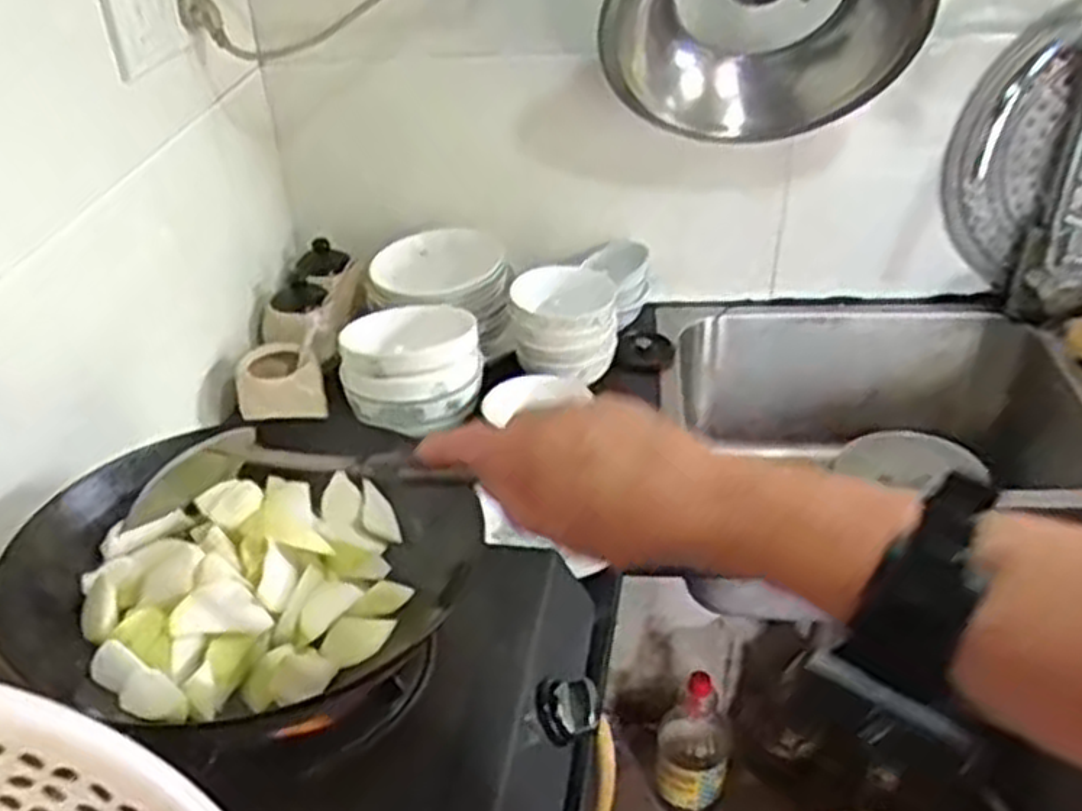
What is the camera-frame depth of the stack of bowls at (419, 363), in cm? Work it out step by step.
Opposite edges: (338, 371), (483, 371)
True span across the view ≈ 15.3 cm
Span in pixels = 483 - 338 = 145 px
Focal length ≈ 1030 px
Depth = focal length · true span / span in pixels = 1030 · 15.3 / 145 = 108.7 cm
